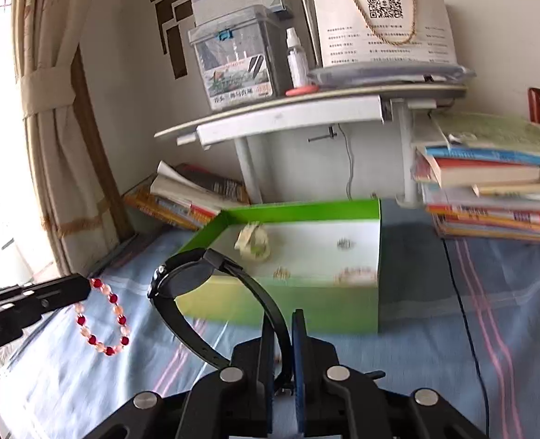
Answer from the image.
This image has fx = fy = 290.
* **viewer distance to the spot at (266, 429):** 58 mm
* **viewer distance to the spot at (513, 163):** 278 mm
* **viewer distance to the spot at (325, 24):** 409 mm
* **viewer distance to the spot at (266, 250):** 467 mm
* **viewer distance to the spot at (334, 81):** 351 mm
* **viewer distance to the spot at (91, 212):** 530 mm
